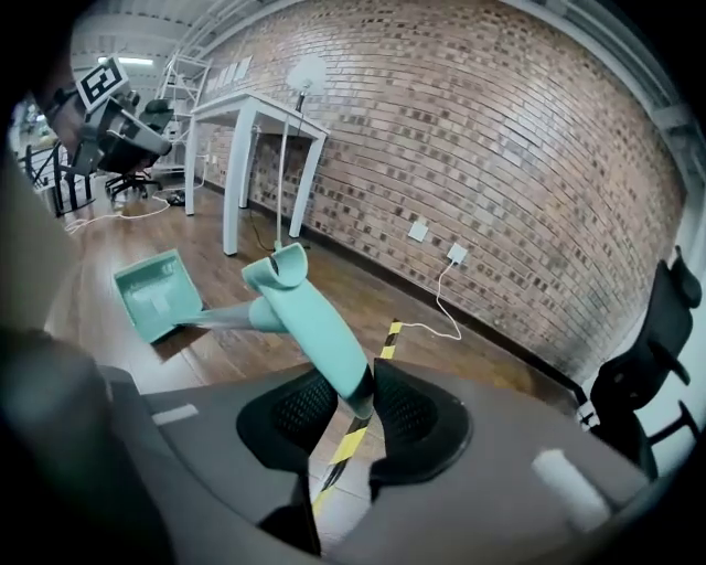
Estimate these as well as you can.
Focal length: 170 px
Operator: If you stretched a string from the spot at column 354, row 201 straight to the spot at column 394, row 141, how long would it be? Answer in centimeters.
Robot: Roughly 42.5 cm
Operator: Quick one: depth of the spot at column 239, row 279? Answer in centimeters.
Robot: Roughly 65.0 cm
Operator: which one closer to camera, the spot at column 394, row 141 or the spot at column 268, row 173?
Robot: The spot at column 394, row 141
